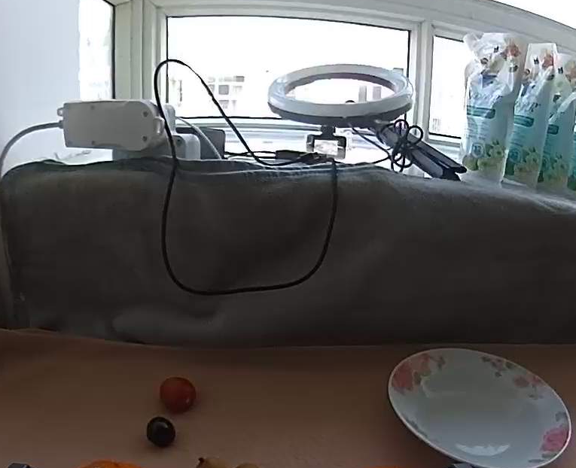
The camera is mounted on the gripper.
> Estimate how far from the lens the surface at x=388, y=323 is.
That's 18.1 inches.
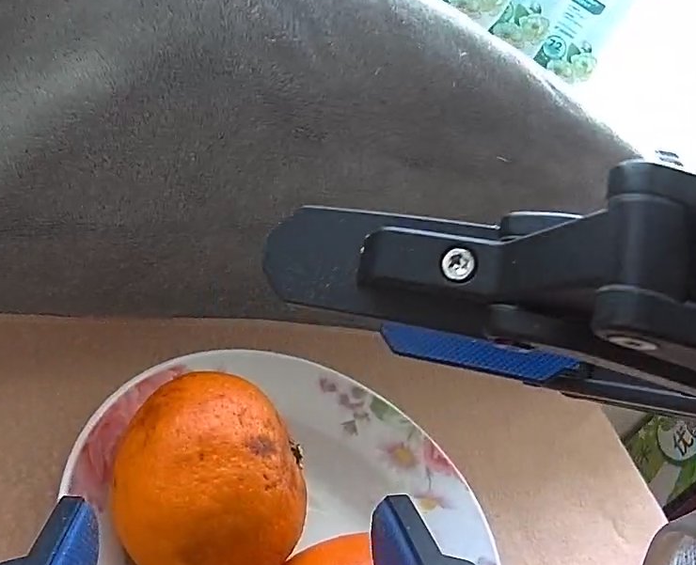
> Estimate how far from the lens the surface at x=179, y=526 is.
That's 5.5 inches.
